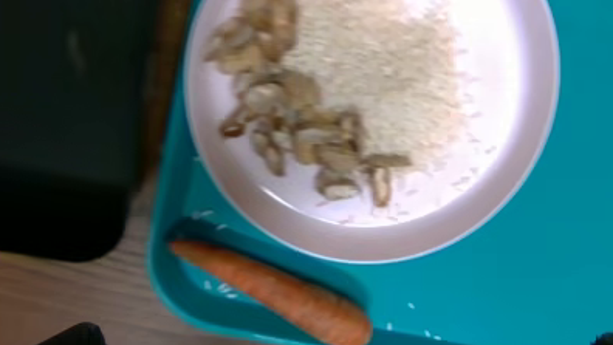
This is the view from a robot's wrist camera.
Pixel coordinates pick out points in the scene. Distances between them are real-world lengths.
How distant is the spot at pixel (445,256) from the spot at pixel (415,116)?
around 9.4 centimetres
How distant is the spot at pixel (203,192) from the spot at pixel (194,93)?
around 6.0 centimetres
How distant is the spot at pixel (211,58) from the spot at pixel (214,265)?
around 11.1 centimetres
Which is nearer in depth, the spot at pixel (211,58) or the spot at pixel (445,256)?
the spot at pixel (211,58)
